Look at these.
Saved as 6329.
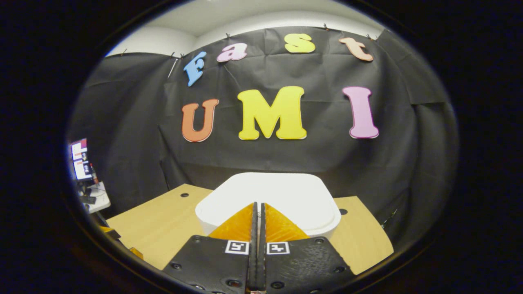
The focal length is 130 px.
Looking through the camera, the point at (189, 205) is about 55.4cm away.
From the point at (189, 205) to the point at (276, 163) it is 53.7cm.
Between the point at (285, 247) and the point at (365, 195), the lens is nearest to the point at (285, 247).
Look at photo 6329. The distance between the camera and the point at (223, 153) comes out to 70.9cm.
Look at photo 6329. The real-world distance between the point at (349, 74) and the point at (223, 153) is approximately 88.7cm.
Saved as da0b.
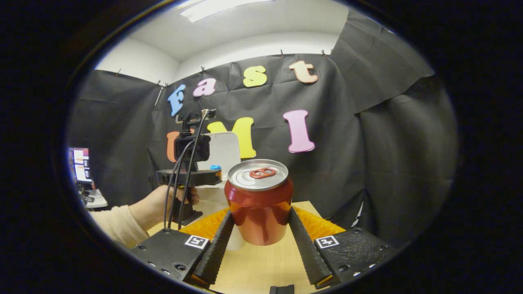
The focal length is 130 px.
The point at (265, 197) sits 9.2cm from the camera.
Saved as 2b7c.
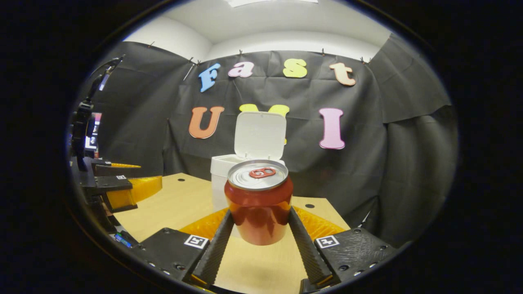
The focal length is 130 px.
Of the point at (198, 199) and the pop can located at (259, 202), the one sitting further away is the point at (198, 199).
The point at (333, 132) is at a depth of 72.4cm.
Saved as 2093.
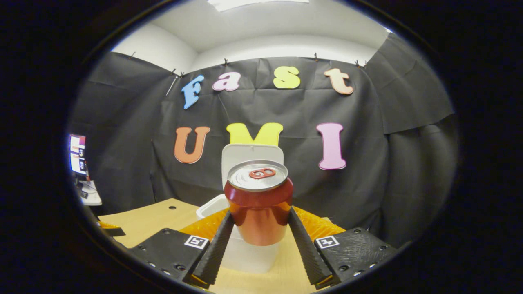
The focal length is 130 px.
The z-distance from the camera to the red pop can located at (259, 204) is 9.0cm.
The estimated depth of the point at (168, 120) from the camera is 85.5cm.
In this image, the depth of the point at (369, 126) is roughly 62.1cm.
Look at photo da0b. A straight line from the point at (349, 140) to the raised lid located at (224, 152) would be 75.0cm long.
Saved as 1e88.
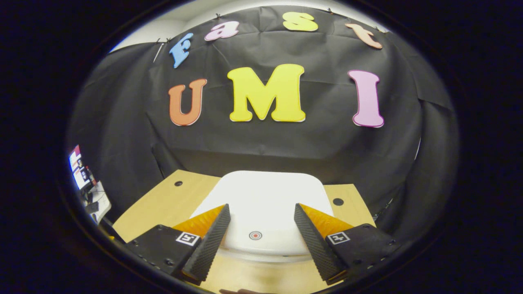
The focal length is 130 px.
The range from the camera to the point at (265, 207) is 18.5cm.
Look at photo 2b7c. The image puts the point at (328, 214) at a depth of 53.7cm.
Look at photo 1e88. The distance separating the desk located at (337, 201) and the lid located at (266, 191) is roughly 49.4cm.
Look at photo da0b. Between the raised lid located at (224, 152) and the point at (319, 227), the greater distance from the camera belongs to the raised lid located at (224, 152).
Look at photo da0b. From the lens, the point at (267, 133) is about 84.5cm away.
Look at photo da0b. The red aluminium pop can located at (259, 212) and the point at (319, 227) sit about 5.4cm from each other.
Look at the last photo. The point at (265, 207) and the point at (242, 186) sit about 7.0cm from each other.
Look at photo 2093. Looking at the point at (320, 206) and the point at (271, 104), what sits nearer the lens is the point at (320, 206).
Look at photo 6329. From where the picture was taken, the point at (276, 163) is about 64.1cm away.
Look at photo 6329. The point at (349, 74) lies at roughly 46.6cm from the camera.
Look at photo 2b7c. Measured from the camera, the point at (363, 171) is 67.2cm away.
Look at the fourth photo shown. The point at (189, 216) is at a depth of 61.1cm.
